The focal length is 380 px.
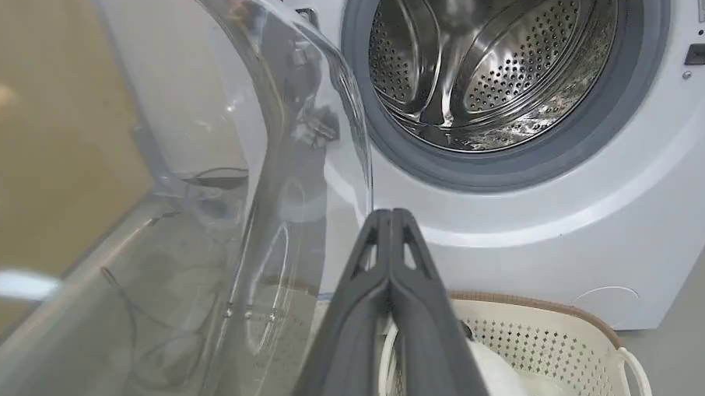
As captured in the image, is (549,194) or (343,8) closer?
(343,8)

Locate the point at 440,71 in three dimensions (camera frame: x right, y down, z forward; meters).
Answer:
(0.184, -0.266, 0.787)

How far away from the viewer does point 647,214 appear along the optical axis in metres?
0.454

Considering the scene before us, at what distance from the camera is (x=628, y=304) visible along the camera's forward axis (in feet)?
1.820

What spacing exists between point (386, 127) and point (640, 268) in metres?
0.429

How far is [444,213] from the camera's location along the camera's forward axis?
1.710ft

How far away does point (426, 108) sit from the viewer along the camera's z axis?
843 mm

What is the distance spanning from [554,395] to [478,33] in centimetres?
66.6

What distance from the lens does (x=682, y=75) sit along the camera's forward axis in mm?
368

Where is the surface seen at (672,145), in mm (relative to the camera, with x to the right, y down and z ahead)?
(389, -64, 413)

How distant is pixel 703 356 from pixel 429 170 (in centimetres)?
58.6

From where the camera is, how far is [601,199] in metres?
0.469

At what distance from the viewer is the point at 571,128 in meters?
0.445

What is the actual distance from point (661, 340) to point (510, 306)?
32.5 cm

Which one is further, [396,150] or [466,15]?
[466,15]

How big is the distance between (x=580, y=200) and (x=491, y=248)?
137 millimetres

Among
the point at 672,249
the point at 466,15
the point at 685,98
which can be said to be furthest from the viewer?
the point at 466,15

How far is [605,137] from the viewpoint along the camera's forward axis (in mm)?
424

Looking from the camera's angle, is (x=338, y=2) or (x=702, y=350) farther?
(x=702, y=350)

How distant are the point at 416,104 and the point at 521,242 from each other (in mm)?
431

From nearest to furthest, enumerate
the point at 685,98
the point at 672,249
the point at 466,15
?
the point at 685,98, the point at 672,249, the point at 466,15

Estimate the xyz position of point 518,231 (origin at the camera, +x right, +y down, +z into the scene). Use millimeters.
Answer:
(234, 48, 514)

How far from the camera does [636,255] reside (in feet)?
1.628
